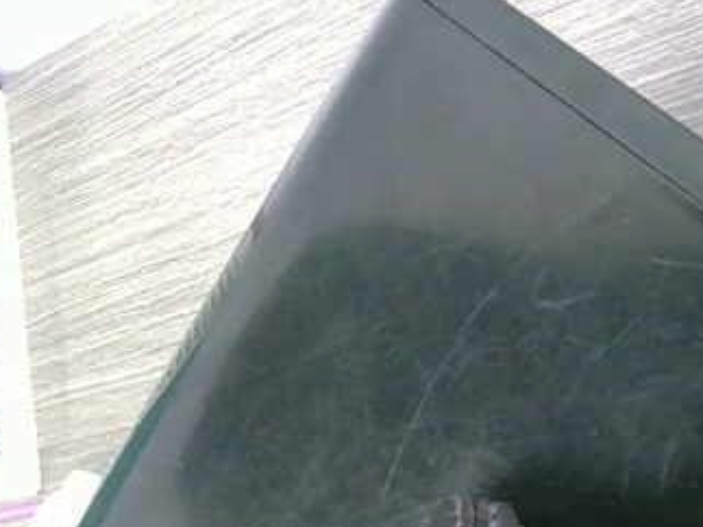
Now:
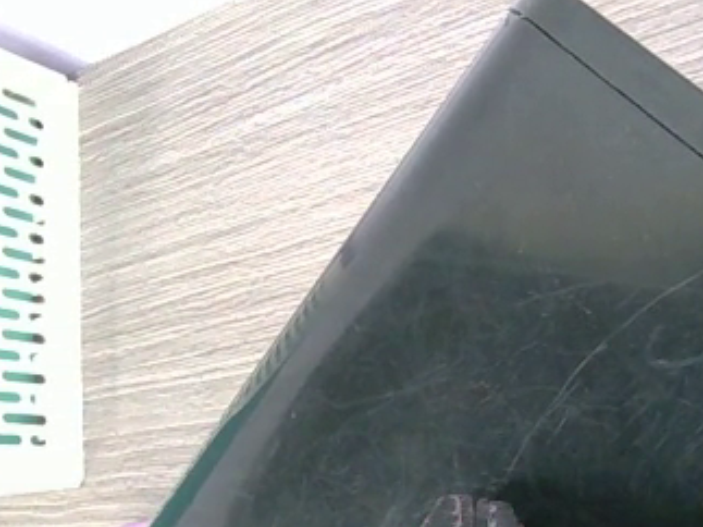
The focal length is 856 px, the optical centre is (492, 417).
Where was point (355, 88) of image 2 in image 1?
[280, 77]
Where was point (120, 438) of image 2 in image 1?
[75, 442]
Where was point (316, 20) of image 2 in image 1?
[237, 12]
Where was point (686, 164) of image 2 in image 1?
[558, 114]
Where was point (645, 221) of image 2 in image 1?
[524, 170]
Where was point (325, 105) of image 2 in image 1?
[251, 96]
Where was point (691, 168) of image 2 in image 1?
[562, 117]
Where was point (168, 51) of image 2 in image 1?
[92, 52]
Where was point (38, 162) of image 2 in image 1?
out of view
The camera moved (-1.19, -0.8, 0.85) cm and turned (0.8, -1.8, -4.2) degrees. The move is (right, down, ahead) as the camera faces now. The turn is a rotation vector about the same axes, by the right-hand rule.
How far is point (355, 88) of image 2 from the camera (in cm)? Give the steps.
Same point in image 1: (280, 77)
Lens distortion: small
With the camera's turn undone = (280, 77) rotated by (-0.8, 1.8, 4.2) degrees = (334, 80)
Shift in x = 334 - 355 = -21 px
Pixels from centre = 334 - 492 = -158 px
Depth = (focal length * move right - pixels from centre * move ahead) / shift = (856 * (-1.19) - (-158) * 0.85) / (-21) = (-1018.64 - (-134.3)) / (-21) = -884.34 / (-21) = 42.1 cm
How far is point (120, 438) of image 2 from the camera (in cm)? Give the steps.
Same point in image 1: (75, 442)
Lens distortion: small
With the camera's turn undone = (75, 442) rotated by (-0.8, 1.8, 4.2) degrees = (107, 424)
Shift in y = 424 - 438 = -14 px
Pixels from centre = 424 - 417 = 7 px
Depth = (focal length * move down - pixels from centre * move ahead) / shift = (856 * (-0.8) - 7 * 0.85) / (-14) = (-684.8 - 5.95) / (-14) = -690.75 / (-14) = 49.3 cm
